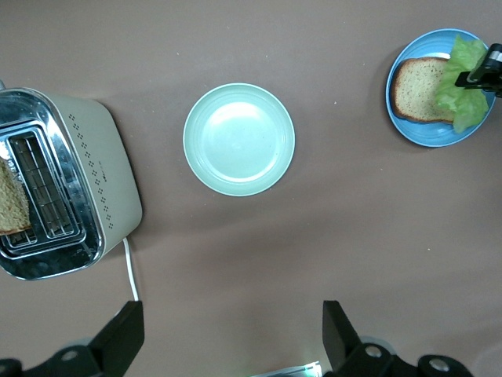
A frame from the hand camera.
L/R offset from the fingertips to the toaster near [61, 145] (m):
left by 0.232
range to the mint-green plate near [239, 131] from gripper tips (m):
0.426
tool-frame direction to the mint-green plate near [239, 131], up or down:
up
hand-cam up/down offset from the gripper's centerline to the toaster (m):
up by 0.101
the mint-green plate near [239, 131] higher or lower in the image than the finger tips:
higher
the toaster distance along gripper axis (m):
0.225
